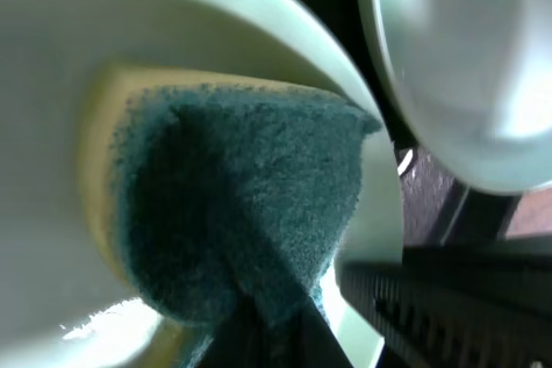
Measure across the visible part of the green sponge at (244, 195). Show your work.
Real size ≈ 4.7 cm
Opposite edges: (243, 296), (247, 87)
Size in the image = sqrt((247 - 243)^2 + (296 - 87)^2) = 209 px
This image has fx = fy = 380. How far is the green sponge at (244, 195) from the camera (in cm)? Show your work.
Distance = focal length * real size / size in the image = 380 * 4.7 / 209 = 8.5 cm
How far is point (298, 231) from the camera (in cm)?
9.2
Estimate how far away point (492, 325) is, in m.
0.083
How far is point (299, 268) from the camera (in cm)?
9.1
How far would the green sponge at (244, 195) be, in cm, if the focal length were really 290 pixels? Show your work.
Distance = focal length * real size / size in the image = 290 * 4.7 / 209 = 6.5 cm
